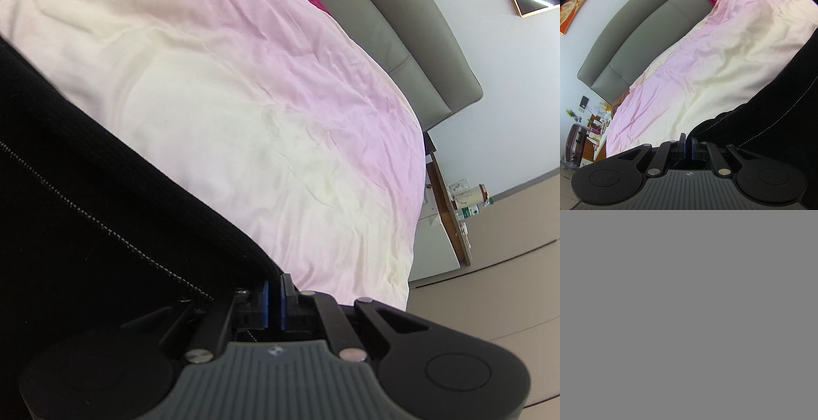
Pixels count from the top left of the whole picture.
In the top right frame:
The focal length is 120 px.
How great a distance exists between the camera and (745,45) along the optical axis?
0.240 metres

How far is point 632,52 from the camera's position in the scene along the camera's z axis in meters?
0.677

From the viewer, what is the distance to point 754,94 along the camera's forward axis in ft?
0.649

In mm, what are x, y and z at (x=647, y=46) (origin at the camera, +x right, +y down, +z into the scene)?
(-281, -393, 666)

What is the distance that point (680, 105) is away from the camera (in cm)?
31.5

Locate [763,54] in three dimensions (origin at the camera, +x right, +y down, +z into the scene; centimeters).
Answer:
(16.4, -11.6, 20.9)

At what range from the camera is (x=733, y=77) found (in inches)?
9.31

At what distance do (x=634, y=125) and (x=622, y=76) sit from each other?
50.3 cm

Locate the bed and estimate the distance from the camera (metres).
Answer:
[705, 67], 0.295 metres

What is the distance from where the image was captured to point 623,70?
0.727m

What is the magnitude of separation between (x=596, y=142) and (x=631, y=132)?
0.936 meters

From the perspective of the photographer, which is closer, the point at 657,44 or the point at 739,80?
the point at 739,80

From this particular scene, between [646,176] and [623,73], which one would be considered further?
[623,73]

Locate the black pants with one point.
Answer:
(769, 123)

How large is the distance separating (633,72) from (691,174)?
0.836m

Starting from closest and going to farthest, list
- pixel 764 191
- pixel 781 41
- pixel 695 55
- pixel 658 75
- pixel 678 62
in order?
pixel 764 191 < pixel 781 41 < pixel 695 55 < pixel 678 62 < pixel 658 75

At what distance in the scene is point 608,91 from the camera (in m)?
0.802

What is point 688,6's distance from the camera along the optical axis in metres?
0.555

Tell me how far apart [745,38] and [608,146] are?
70.9cm
